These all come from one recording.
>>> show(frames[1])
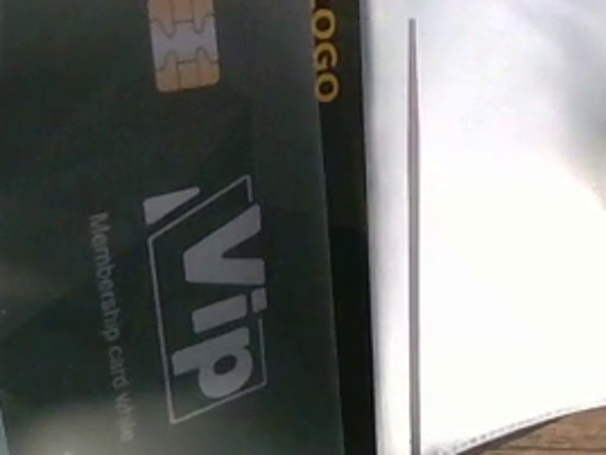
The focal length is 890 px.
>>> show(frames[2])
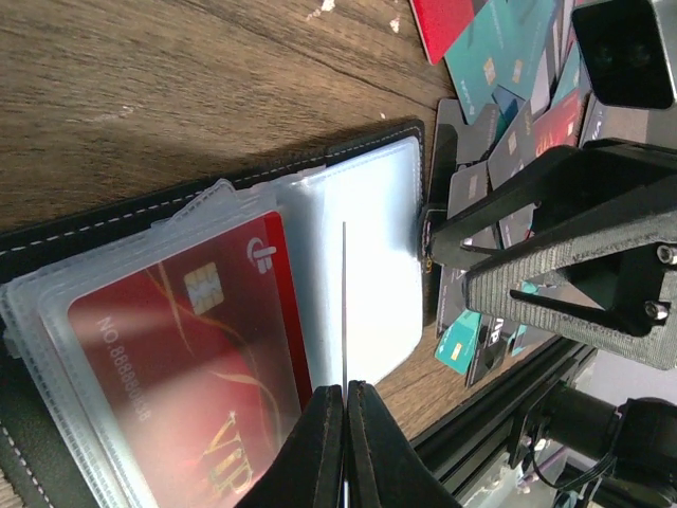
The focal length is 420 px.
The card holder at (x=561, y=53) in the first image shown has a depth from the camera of 5.4 inches.
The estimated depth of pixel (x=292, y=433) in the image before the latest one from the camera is 5.1 inches.
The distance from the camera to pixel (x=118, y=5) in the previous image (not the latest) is 3.9 inches.
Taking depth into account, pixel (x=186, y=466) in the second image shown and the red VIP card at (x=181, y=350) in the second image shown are 1.3 inches apart.
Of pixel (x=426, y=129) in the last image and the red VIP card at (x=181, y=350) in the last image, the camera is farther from pixel (x=426, y=129) in the last image.
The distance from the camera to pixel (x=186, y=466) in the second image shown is 4.1 inches.
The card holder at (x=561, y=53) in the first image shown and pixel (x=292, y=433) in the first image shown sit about 2.8 inches from each other.
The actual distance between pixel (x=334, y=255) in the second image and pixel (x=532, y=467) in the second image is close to 18.9 inches.
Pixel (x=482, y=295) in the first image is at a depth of 5.8 inches.
